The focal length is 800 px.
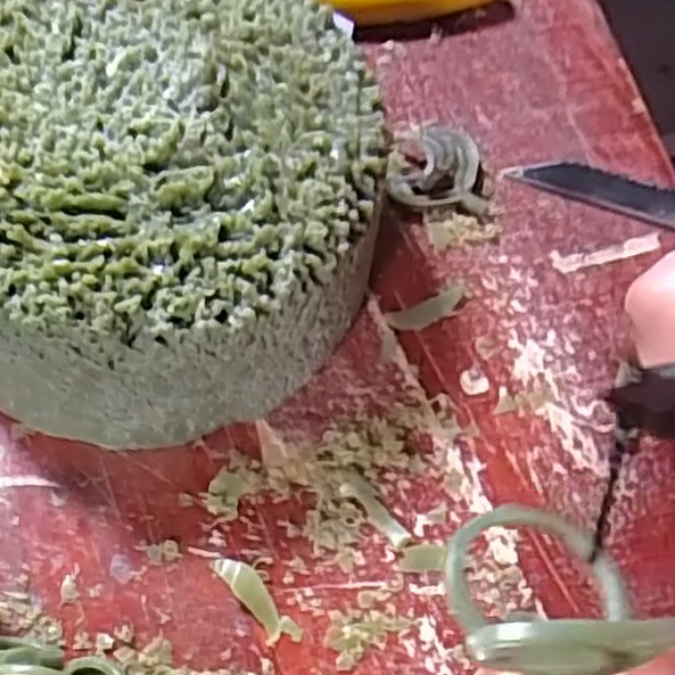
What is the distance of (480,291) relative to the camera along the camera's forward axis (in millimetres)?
218

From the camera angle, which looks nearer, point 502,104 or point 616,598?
point 616,598

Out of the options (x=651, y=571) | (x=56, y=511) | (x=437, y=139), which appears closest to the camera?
(x=56, y=511)

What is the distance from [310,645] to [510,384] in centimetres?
8.1

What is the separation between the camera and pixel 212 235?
0.16 m

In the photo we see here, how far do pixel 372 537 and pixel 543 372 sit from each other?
61mm

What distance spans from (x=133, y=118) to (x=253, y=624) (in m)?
0.11

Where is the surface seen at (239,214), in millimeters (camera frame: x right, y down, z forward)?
(-20, -23, 161)

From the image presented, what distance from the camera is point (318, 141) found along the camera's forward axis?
172 millimetres

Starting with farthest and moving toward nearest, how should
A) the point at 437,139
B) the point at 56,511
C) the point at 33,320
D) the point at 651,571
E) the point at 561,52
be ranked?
the point at 561,52 → the point at 437,139 → the point at 651,571 → the point at 56,511 → the point at 33,320

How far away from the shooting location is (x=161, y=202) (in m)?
0.16

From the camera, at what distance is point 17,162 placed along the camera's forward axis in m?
0.15

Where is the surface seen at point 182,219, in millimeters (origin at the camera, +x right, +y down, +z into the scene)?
(-31, -22, 160)

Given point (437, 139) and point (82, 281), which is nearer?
point (82, 281)

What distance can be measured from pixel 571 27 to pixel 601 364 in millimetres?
106

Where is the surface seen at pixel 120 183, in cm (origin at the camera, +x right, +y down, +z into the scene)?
(-4.3, -2.9, 15.8)

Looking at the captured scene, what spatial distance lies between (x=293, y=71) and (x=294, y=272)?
0.05 m

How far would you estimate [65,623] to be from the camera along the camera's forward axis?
0.15 metres

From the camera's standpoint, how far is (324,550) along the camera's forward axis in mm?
176

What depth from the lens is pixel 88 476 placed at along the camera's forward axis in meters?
0.17

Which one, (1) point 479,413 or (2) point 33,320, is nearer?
(2) point 33,320

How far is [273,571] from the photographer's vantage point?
0.561ft

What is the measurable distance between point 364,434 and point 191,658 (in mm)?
66
